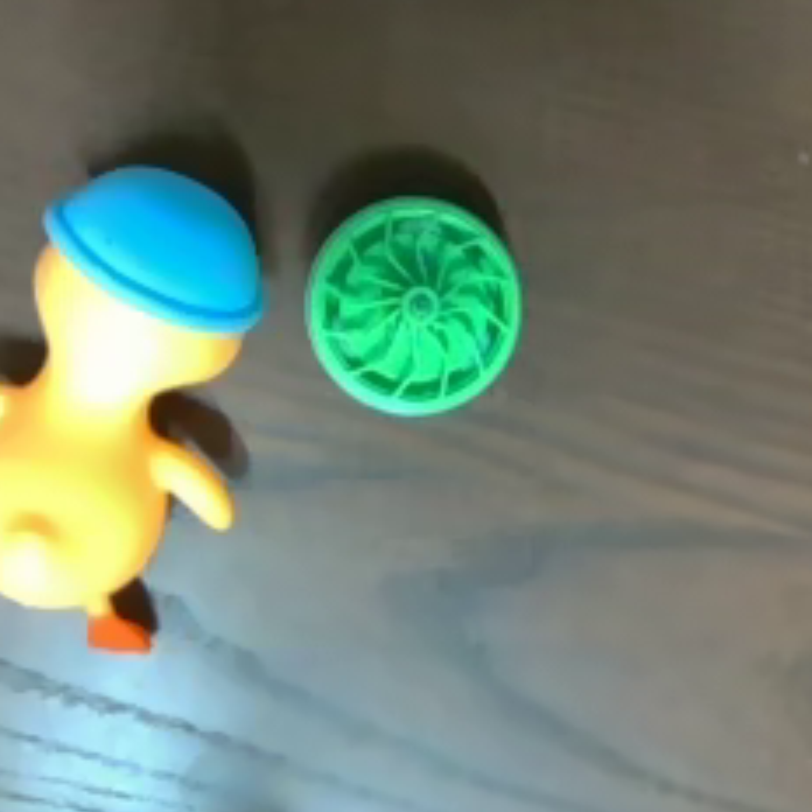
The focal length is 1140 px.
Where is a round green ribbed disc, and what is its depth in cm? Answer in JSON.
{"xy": [418, 285], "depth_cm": 26.8}
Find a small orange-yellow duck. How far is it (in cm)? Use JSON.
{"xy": [75, 477], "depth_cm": 25.3}
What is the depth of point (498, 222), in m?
0.296
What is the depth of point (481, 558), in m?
0.298
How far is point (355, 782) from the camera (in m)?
0.298
